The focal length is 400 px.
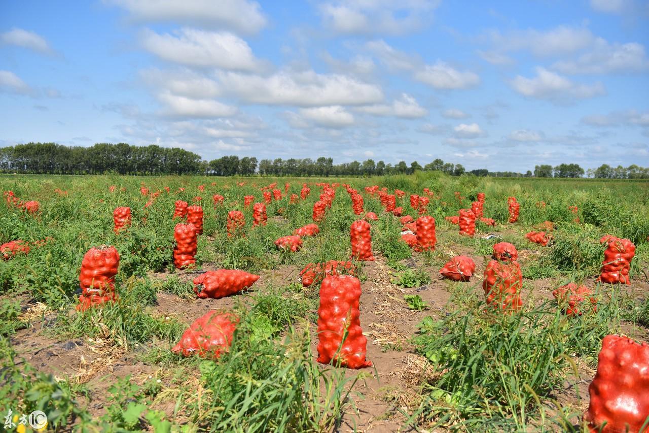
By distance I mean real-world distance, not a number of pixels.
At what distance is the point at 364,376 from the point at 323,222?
19.7ft

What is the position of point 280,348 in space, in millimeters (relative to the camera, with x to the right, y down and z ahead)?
(-297, 883, 2660)

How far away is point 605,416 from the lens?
7.43 ft

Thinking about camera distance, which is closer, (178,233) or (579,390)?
(579,390)

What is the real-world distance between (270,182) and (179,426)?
72.1 feet

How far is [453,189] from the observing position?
19250mm

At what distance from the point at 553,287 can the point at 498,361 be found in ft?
11.9

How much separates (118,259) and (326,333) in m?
2.35

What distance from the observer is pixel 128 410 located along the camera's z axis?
7.07 feet

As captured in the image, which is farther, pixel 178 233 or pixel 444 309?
pixel 178 233

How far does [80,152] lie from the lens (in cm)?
6681

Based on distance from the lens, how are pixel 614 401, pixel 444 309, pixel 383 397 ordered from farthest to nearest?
pixel 444 309 > pixel 383 397 > pixel 614 401

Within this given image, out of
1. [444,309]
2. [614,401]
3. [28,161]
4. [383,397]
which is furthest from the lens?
[28,161]

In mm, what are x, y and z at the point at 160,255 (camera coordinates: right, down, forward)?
(-2438, 582, 5918)

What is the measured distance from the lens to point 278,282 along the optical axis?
5625 mm

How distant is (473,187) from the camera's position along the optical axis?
20391 millimetres

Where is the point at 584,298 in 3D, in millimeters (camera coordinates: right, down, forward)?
(2517, 796, 3846)

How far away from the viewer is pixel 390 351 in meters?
3.75

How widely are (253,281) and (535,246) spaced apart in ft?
20.6

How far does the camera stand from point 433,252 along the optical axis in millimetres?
7297

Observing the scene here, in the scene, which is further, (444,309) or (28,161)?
(28,161)

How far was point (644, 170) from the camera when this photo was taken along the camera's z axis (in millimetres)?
72062

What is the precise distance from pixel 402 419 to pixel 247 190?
13799 mm
